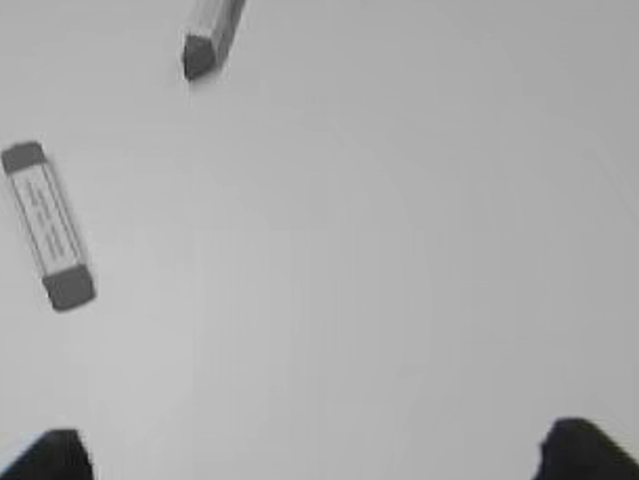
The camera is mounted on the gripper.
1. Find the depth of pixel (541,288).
Close to 35.3 cm.
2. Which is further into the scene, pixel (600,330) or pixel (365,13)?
Pixel (365,13), by depth.
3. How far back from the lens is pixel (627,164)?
That's 37.6 cm.
